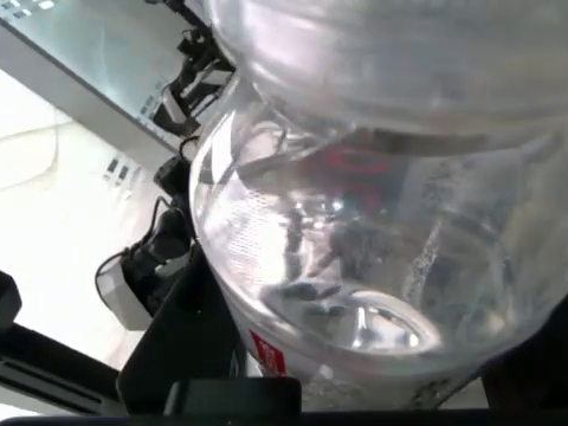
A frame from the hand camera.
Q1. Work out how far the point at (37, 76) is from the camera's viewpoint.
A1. The range from the camera to the point at (37, 76) is 104.6 in.

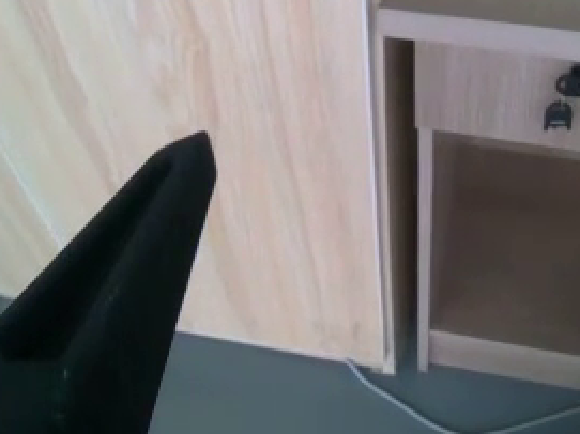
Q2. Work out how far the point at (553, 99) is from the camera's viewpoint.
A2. The range from the camera to the point at (553, 99) is 22.8 in.

